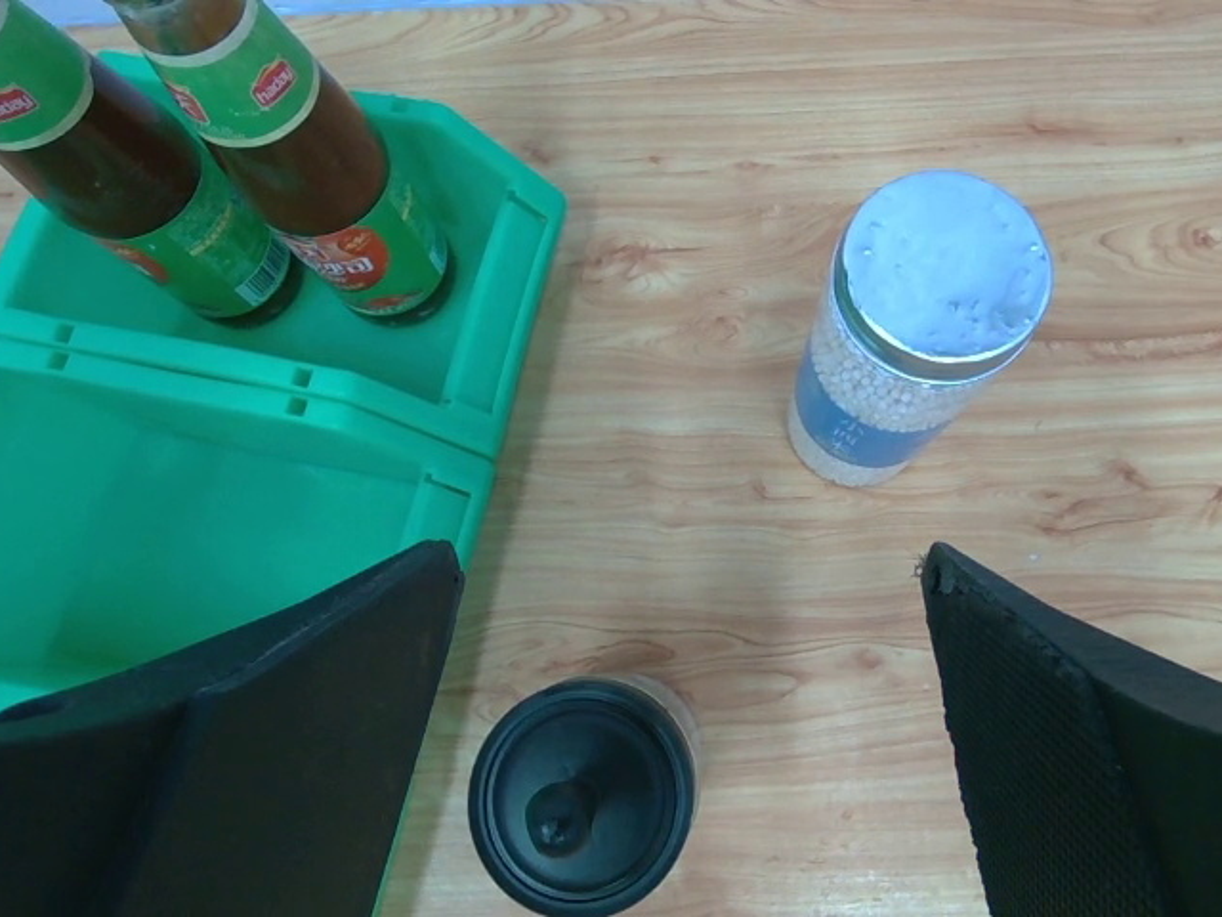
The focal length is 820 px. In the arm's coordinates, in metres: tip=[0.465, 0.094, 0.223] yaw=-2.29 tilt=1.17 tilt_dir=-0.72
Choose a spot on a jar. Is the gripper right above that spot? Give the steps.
Jar: at (938, 295)
Going straight down, the gripper lands at: (703, 647)
Gap right in the picture ≈ 0.065 m
Gap up in the picture ≈ 0.078 m
Picture right, in the arm's axes = (cos(yaw), sin(yaw)) = (cos(-2.29), sin(-2.29)) = (-0.659, -0.752)
Picture up, in the arm's axes = (-sin(yaw), cos(yaw)) = (0.752, -0.659)
Move = gap right * picture right + gap up * picture up = 0.065 * (-0.659, -0.752) + 0.078 * (0.752, -0.659) = (0.016, -0.100) m
New position = tip + move = (0.465, 0.094) + (0.016, -0.100) = (0.481, -0.006) m
Distance to move = sqrt(0.016^2 + (-0.100)^2) = 0.101 m
Lined up (within 0.02 m)? 0.101 >= 0.02, so no
